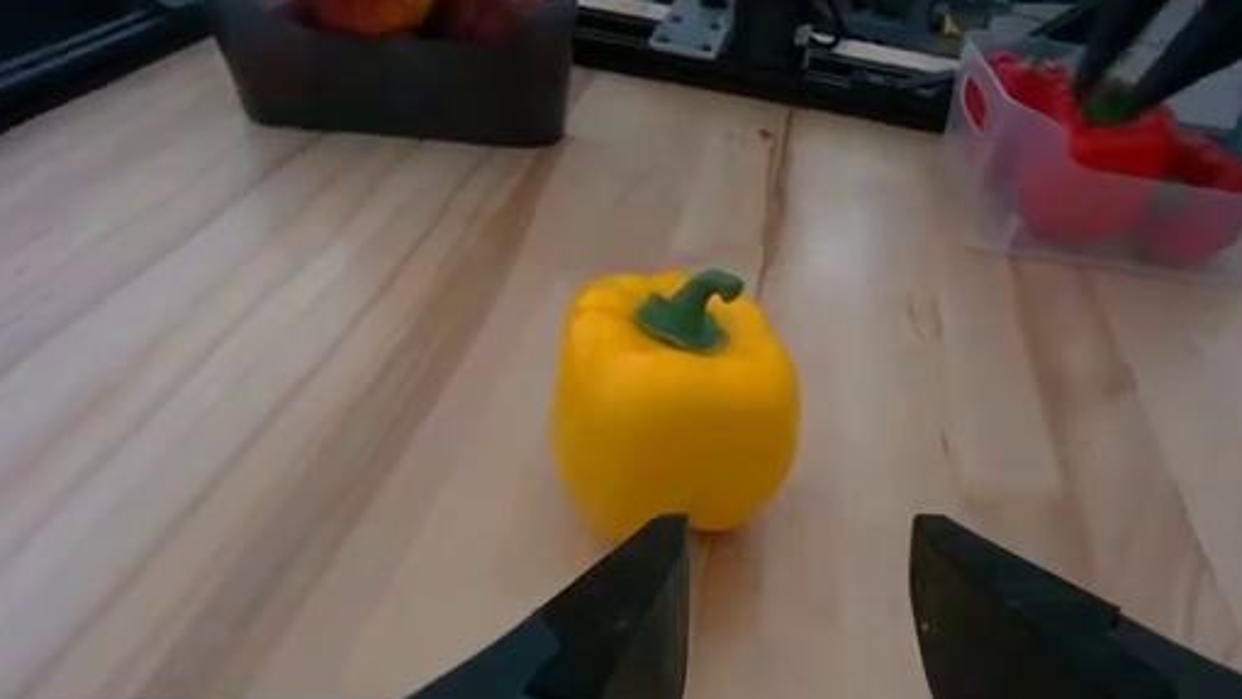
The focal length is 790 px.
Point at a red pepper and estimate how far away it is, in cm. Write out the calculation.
Location: (1194, 227)
Edges: (1183, 263), (1227, 152)
Size in the image = √((1227 - 1183)² + (263 - 152)²) = 119 px
Physical size ≈ 6.3 cm
Distance = focal length · physical size / size in the image = 790 · 6.3 / 119 = 41.8 cm
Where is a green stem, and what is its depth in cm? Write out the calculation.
Location: (673, 317)
Edges: (674, 343), (700, 272)
Size in the image = √((700 - 674)² + (343 - 272)²) = 76 px
Physical size ≈ 2.1 cm
Distance = focal length · physical size / size in the image = 790 · 2.1 / 76 = 21.8 cm
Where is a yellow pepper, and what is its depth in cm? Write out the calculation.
Location: (678, 395)
Edges: (557, 410), (797, 397)
Size in the image = √((797 - 557)² + (410 - 397)²) = 240 px
Physical size ≈ 6.8 cm
Distance = focal length · physical size / size in the image = 790 · 6.8 / 240 = 22.4 cm
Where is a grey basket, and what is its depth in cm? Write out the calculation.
Location: (407, 86)
Edges: (225, 59), (571, 59)
Size in the image = 571 - 225 = 346 px
Physical size ≈ 17.9 cm
Distance = focal length · physical size / size in the image = 790 · 17.9 / 346 = 40.9 cm
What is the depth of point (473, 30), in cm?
41.3
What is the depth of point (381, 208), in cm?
39.0
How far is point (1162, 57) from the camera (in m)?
0.373
